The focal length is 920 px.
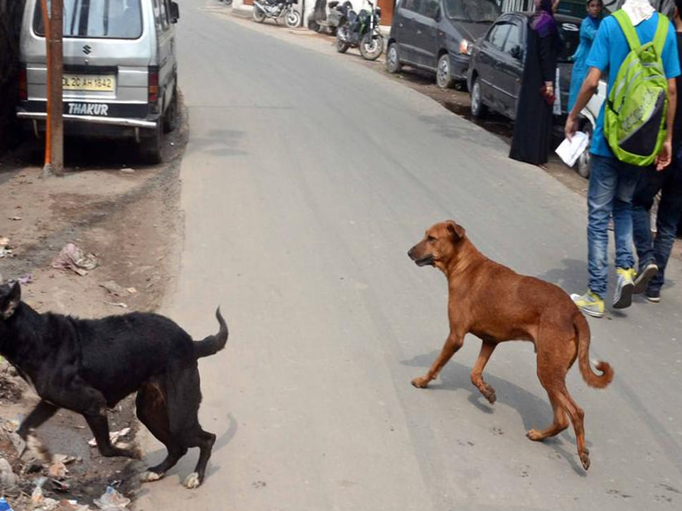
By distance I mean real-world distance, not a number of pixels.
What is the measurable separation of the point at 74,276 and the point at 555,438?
3.92 metres

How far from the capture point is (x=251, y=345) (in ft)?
20.2

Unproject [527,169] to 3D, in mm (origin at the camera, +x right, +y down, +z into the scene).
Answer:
(2498, -1156, 12336)

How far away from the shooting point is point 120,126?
10376 mm

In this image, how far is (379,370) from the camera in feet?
19.5

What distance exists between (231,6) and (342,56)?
18769mm

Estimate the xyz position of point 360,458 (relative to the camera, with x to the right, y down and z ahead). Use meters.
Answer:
(0.10, 1.07, 4.84)

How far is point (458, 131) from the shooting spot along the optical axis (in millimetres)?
14682

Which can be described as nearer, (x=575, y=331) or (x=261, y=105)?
(x=575, y=331)

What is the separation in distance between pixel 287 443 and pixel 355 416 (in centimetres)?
52

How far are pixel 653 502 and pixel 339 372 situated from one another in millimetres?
2046

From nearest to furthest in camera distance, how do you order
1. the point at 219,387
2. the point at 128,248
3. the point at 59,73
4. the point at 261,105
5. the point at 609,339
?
1. the point at 219,387
2. the point at 609,339
3. the point at 128,248
4. the point at 59,73
5. the point at 261,105

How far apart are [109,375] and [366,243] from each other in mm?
4575

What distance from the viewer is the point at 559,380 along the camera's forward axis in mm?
5035

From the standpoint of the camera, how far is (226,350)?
606cm

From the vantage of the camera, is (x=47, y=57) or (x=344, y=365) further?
(x=47, y=57)

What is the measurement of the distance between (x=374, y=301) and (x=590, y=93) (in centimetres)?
227

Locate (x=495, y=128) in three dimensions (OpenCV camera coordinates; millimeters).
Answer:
(2677, -2210, 15955)

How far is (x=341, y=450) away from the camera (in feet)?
16.1

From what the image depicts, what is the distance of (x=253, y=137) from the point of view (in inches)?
511

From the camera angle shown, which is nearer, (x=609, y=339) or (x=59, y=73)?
(x=609, y=339)

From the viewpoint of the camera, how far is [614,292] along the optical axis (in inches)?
302

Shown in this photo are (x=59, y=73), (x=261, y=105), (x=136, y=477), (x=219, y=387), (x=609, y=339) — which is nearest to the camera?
(x=136, y=477)
